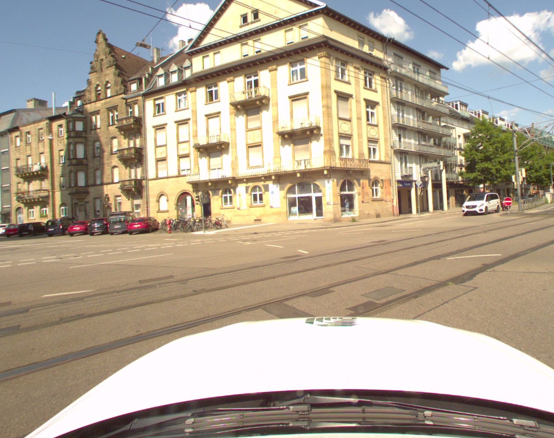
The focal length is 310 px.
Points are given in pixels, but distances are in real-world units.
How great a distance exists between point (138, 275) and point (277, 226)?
18923 mm

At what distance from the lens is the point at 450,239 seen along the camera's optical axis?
10694 mm

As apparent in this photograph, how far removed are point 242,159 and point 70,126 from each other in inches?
1060

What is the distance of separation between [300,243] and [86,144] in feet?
137

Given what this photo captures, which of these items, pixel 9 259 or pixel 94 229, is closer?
pixel 9 259

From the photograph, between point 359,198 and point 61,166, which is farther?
point 61,166

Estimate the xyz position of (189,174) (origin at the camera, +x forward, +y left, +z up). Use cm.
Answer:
(3500, 891, 472)

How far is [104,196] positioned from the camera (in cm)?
4327

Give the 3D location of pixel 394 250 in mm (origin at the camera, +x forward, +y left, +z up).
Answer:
(9131, -3578, -956)

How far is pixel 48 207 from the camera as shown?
49.3m

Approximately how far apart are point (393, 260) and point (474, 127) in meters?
47.3

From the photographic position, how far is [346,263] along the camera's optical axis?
762 cm

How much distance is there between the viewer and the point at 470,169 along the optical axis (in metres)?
46.2

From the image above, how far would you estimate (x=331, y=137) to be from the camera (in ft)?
86.8

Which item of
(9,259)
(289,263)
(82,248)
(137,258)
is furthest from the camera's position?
(82,248)

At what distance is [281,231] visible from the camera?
903 inches

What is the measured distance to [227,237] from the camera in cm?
2089

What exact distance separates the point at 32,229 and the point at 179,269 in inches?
1586

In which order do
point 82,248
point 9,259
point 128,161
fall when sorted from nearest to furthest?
point 9,259 → point 82,248 → point 128,161

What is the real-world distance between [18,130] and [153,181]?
30.1m

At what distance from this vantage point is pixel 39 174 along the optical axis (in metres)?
49.2

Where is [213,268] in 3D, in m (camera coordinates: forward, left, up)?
(8.72, 1.57, -1.26)

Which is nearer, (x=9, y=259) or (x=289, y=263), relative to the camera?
(x=289, y=263)
